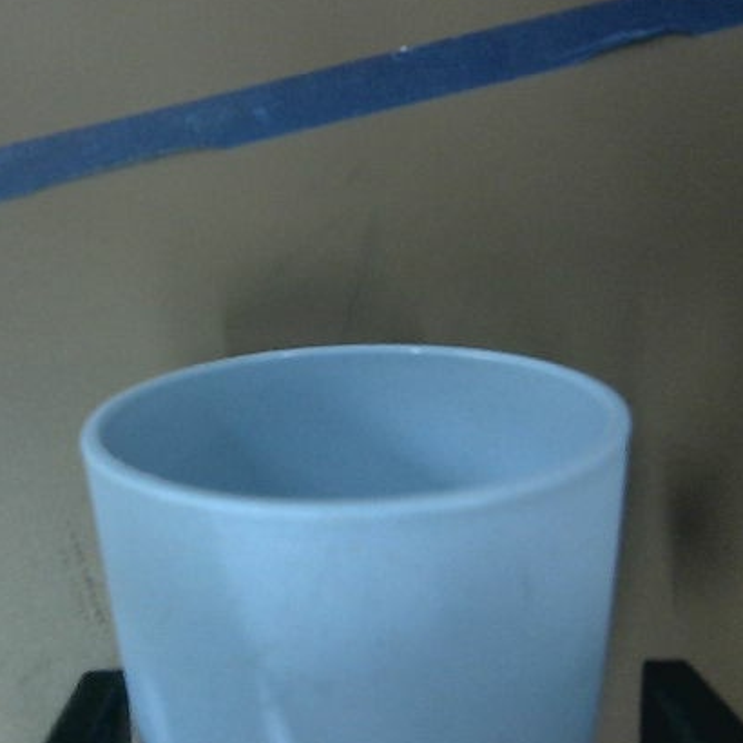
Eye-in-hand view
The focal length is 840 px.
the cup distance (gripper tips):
2.7 inches
